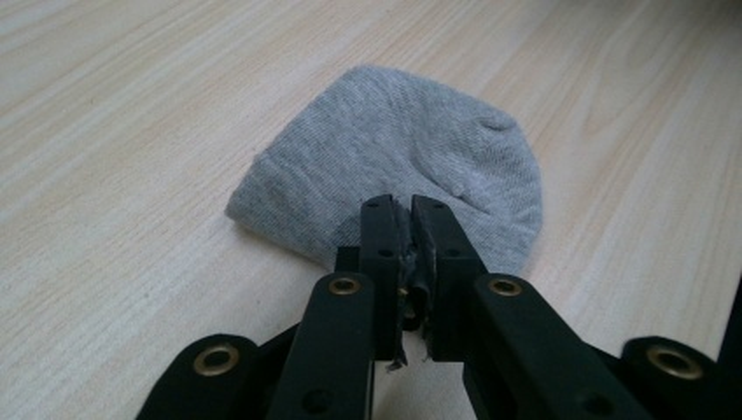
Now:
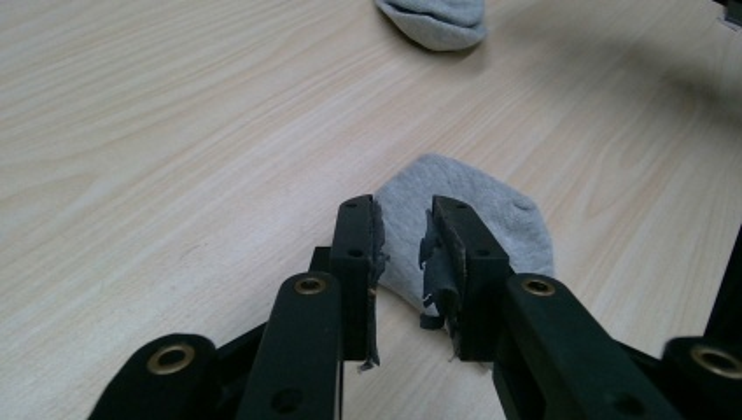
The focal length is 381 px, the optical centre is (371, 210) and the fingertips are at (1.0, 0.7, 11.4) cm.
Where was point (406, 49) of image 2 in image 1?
out of view
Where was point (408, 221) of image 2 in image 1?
[333, 170]
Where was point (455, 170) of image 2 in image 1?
[399, 85]
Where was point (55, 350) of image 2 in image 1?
out of view
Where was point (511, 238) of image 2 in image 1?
[481, 173]
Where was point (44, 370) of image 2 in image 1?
out of view
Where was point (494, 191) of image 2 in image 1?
[453, 109]
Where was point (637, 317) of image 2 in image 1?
[655, 261]
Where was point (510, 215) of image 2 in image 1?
[478, 141]
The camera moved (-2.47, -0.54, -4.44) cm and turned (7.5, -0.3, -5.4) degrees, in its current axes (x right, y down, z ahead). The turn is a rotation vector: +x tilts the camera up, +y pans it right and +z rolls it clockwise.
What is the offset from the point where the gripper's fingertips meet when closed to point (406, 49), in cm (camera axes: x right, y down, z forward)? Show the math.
Same point in image 1: out of view, so can't triangulate
Depth ~ 24.8 cm
Right of the camera = (x - centre x) * depth / focal length = (406 - 371) * 24.8 / 381 = 2.3 cm
Down from the camera = (y - centre y) * depth / focal length = (49 - 210) * 24.8 / 381 = -10.5 cm
Offset = (right, down, depth) - fingertips = (2.3, -10.5, 24.8) - (1.0, 0.7, 11.4) = (1.3, -11.2, 13.4) cm
Would the fingertips close on that exact spot? no
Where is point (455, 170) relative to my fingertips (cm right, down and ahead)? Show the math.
Same point in image 1: (399, 85)
Lens distortion: small
Without the rotation = (399, 85) rotated by (-7.5, 0.3, 5.4) degrees = (409, 141)
Disparity in x = 409 - 455 = -46 px
Pixels from centre = 409 - 371 = 38 px
Depth = (focal length * move right - pixels from centre * move ahead) / disparity = (381 * (-2.47) - 38 * (-4.44)) / (-46) = (-941.07 - (-168.72)) / (-46) = -772.35 / (-46) = 16.8 cm
Right of the camera = (x - centre x) * depth / focal length = (455 - 371) * 16.8 / 381 = 3.7 cm
Down from the camera = (y - centre y) * depth / focal length = (170 - 210) * 16.8 / 381 = -1.8 cm
Offset = (right, down, depth) - fingertips = (3.7, -1.8, 16.8) - (1.0, 0.7, 11.4) = (2.7, -2.5, 5.4) cm
Would the fingertips close on that exact spot? no
